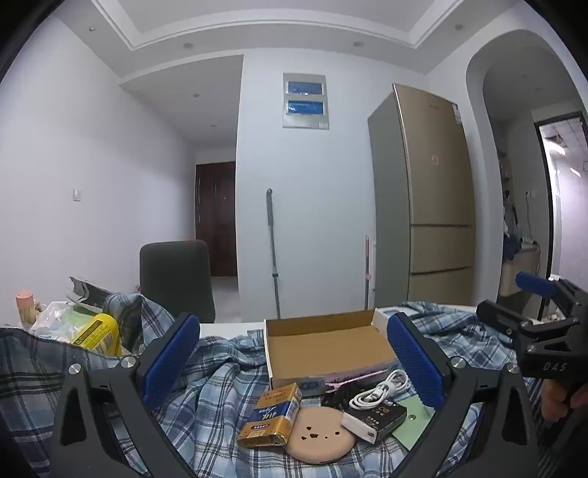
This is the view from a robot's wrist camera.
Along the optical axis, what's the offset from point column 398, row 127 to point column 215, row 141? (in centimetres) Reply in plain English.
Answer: 249.3 cm, approximately.
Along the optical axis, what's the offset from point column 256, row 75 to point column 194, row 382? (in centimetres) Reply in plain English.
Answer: -109.5 cm, approximately.
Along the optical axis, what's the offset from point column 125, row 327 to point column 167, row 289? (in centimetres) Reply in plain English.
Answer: 68.5 cm, approximately.
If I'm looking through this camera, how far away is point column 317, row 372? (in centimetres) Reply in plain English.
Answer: 30.7 cm.
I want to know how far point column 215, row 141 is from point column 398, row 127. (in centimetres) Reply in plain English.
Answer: approx 340.0 cm
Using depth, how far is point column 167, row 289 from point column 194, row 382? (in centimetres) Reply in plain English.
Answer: Straight line: 83.3 cm.
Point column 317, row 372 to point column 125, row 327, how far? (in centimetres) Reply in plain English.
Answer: ~30.2 cm
